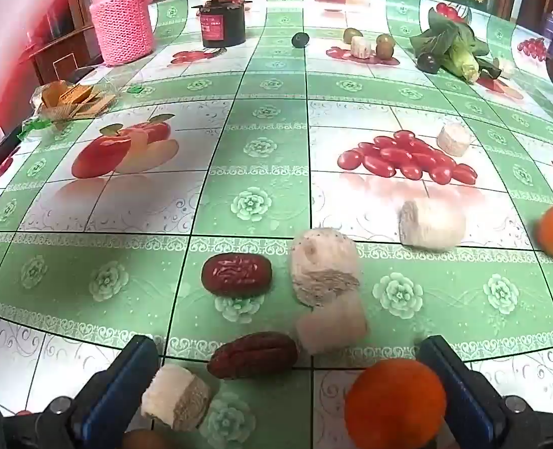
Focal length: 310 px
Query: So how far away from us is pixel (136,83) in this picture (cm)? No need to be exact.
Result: That's 28 cm.
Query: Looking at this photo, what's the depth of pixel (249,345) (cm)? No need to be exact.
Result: I'd say 10 cm.
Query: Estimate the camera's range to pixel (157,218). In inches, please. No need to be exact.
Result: 6 in, roughly.
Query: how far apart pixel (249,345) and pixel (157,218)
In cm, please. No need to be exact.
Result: They're about 9 cm apart.
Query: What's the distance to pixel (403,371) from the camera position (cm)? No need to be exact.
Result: Depth: 7 cm.
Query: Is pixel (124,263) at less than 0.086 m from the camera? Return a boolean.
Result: False
